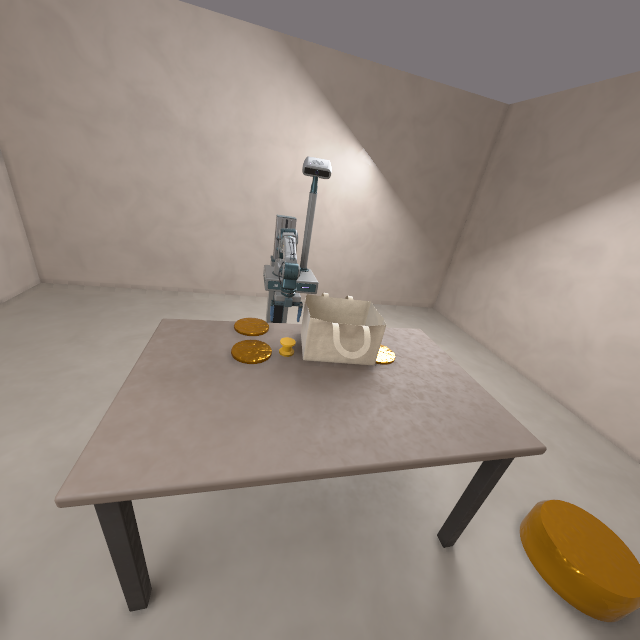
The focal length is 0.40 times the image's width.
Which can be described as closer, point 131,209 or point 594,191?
point 594,191

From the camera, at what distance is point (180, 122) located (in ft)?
9.04

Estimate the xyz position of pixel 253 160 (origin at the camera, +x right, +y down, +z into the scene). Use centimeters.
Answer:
(-72.8, -174.7, 303.5)

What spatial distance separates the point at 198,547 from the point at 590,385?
10.422ft

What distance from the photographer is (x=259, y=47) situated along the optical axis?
262.4 centimetres

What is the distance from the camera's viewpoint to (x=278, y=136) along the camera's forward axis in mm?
2982

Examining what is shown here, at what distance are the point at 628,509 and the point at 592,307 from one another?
1.55 meters

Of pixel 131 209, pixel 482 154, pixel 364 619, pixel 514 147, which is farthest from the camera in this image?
pixel 482 154

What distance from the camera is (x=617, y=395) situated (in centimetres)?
225.1

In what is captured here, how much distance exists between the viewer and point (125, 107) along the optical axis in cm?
261.9

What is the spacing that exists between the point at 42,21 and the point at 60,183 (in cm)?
123.6

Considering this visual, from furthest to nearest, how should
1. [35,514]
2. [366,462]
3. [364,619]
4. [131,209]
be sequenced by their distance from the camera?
[131,209], [35,514], [364,619], [366,462]

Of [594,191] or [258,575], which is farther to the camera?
[594,191]

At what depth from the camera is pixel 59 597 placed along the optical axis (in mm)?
1023

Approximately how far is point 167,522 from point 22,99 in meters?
3.67

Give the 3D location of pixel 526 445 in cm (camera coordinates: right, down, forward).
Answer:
(75.2, 45.7, 100.9)

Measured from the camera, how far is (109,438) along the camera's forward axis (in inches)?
30.54

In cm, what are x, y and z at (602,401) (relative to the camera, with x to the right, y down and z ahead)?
(238.9, 68.9, 234.3)

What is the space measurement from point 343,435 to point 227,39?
11.526 feet

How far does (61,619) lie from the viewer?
0.98 metres

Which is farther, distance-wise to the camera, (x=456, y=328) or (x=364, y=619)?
(x=456, y=328)

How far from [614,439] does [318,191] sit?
364.7 centimetres

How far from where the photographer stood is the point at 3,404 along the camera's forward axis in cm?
169.4
